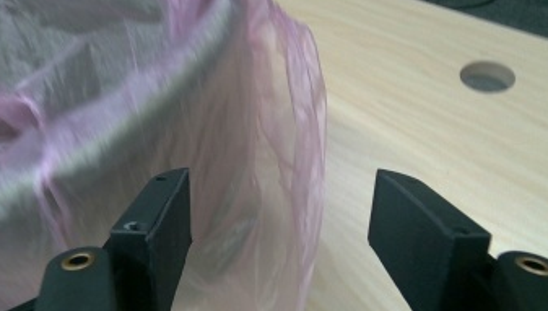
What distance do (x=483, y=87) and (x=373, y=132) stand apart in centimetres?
13.0

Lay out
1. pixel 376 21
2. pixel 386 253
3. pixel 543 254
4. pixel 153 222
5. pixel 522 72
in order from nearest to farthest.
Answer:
pixel 153 222, pixel 386 253, pixel 543 254, pixel 522 72, pixel 376 21

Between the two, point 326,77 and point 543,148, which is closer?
point 543,148

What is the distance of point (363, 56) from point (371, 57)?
0.010m

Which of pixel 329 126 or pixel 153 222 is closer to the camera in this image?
pixel 153 222

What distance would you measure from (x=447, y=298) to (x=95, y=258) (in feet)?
0.230

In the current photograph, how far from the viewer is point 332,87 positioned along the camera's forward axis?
410 mm

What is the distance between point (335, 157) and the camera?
349mm

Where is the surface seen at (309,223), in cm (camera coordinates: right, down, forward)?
(3.0, 5.9, 30.6)

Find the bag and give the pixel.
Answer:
(260, 135)

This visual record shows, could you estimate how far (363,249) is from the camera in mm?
288

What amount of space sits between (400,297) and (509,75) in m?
0.268

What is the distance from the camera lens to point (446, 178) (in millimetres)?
318

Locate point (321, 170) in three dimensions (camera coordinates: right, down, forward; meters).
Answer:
(0.043, 0.014, 0.333)

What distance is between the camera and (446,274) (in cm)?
7.2

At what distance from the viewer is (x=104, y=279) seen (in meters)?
0.058

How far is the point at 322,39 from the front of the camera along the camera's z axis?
0.467 m

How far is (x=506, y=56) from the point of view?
39.9 centimetres
